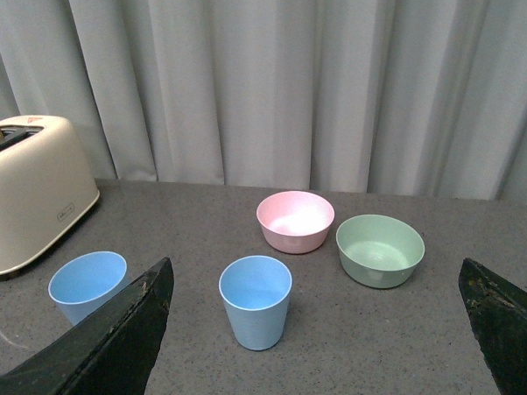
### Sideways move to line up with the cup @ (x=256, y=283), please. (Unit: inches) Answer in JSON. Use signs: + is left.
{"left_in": 1.5}

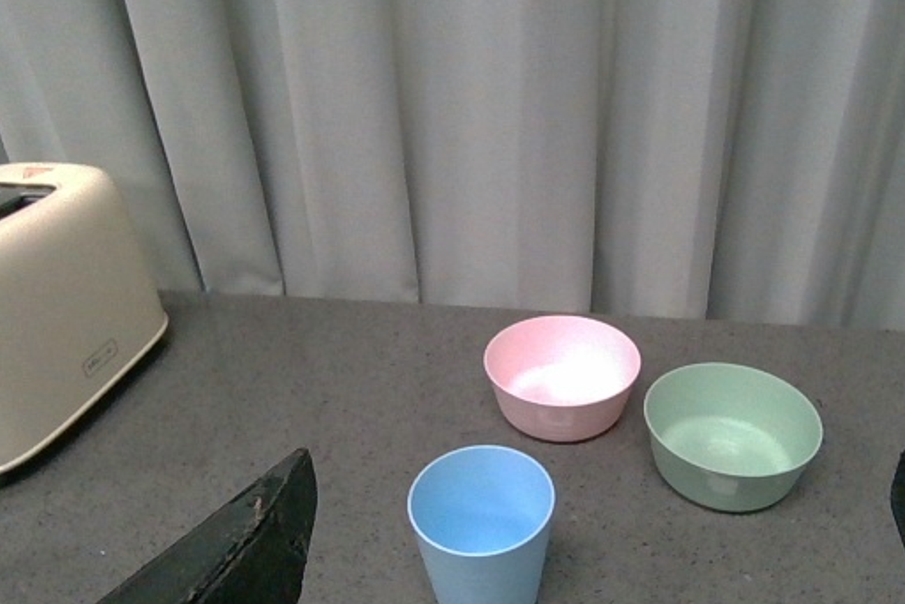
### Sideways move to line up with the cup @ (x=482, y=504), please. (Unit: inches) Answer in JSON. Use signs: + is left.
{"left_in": 1.5}

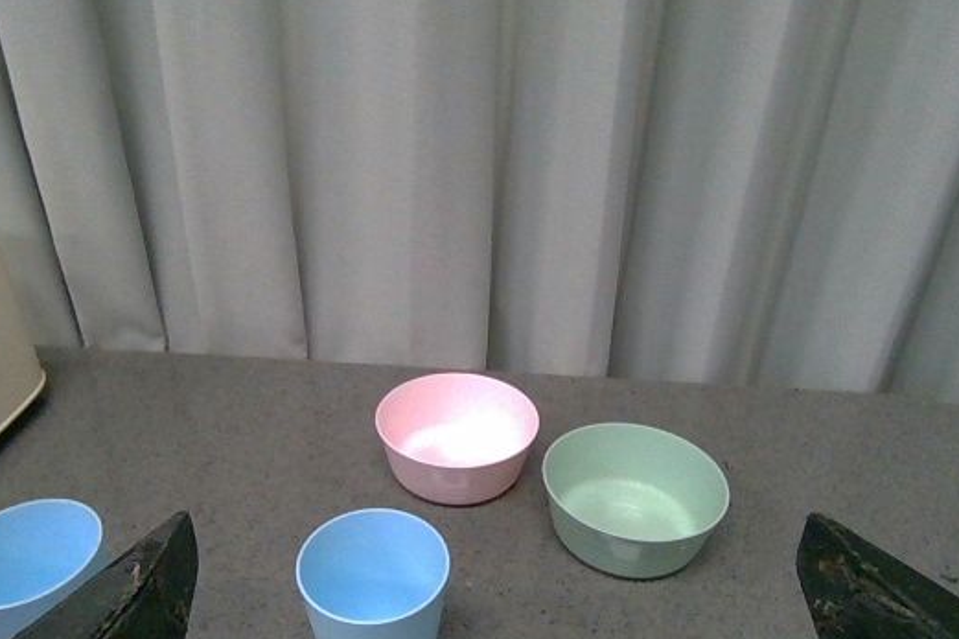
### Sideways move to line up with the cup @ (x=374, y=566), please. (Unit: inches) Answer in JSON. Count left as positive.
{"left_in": 1.4}

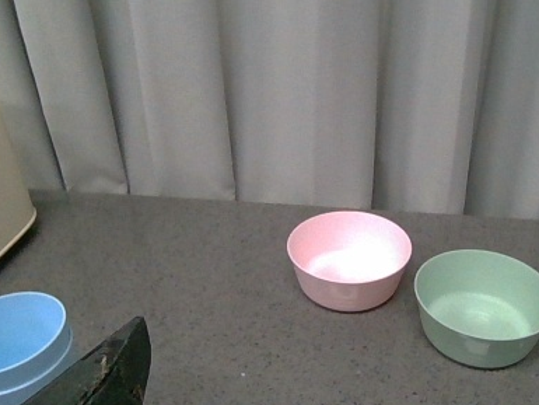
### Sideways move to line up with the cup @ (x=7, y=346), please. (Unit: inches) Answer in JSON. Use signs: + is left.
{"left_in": 9.1}

